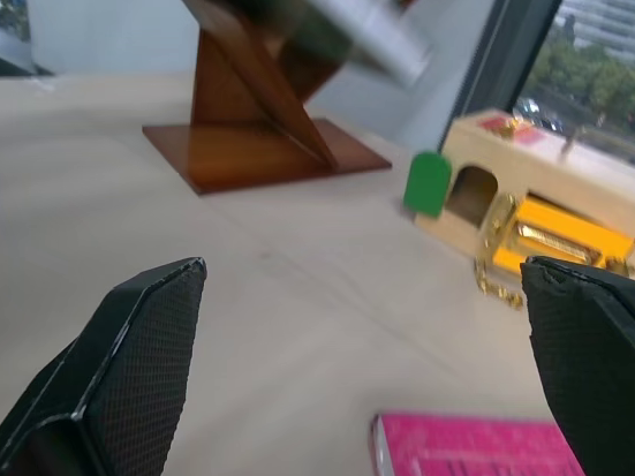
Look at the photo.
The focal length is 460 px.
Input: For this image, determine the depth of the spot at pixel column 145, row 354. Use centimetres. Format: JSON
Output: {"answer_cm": 7.2}
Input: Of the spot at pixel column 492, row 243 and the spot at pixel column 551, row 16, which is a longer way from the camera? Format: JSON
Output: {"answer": "spot at pixel column 551, row 16"}
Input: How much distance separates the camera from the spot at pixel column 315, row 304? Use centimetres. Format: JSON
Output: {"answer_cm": 33.2}
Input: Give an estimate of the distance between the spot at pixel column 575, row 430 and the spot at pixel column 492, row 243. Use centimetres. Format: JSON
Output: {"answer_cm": 34.4}
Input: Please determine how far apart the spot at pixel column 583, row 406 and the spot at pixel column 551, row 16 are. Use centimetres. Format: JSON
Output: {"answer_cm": 85.1}
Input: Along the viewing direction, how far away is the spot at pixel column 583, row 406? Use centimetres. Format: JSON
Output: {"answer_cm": 7.7}
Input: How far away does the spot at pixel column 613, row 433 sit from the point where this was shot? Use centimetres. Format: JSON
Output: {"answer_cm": 6.9}
